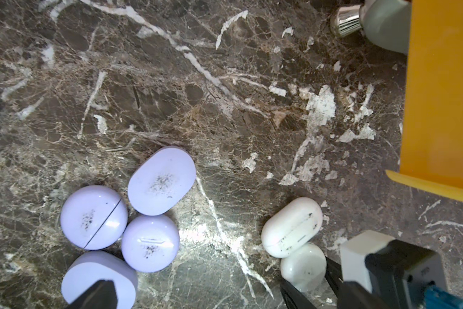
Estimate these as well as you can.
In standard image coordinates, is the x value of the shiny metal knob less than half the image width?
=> no
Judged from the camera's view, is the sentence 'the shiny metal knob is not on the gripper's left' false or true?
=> true
